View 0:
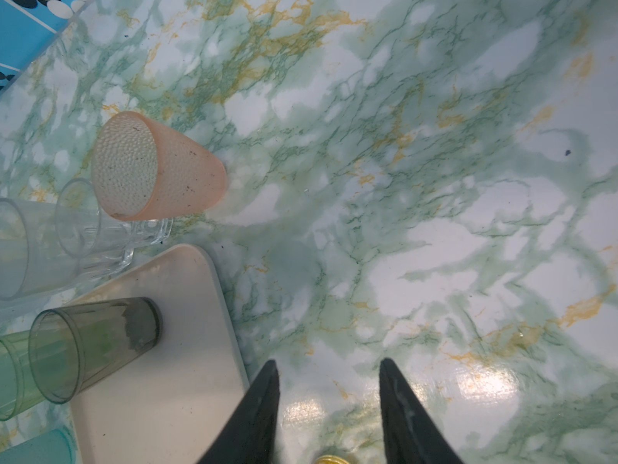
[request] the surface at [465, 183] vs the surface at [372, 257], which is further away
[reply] surface at [372, 257]
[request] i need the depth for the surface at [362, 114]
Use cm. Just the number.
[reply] 20.3
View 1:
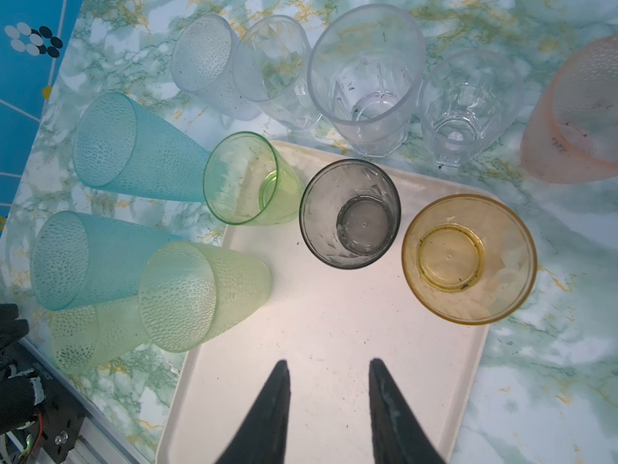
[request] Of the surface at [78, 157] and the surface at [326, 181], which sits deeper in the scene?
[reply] surface at [78, 157]
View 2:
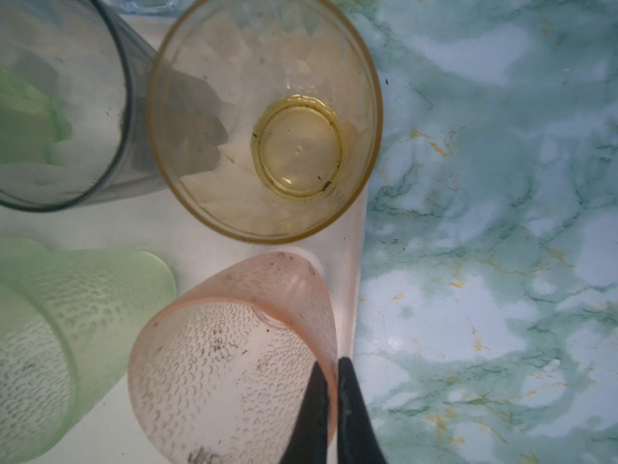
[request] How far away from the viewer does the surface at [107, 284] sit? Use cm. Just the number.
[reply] 12.5
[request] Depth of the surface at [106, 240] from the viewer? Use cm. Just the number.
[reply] 17.9
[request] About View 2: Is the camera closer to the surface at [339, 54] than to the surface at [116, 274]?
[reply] Yes.
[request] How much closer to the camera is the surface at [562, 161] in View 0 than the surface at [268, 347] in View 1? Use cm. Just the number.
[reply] 12.8
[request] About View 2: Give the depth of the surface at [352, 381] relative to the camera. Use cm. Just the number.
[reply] 8.1
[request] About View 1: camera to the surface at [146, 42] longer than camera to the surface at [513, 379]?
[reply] Yes.
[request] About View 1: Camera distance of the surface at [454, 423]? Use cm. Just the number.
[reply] 20.6
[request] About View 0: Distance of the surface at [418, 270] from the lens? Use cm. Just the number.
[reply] 19.0
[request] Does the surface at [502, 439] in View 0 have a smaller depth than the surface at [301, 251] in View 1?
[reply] Yes.
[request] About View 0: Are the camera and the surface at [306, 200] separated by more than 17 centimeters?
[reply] Yes.
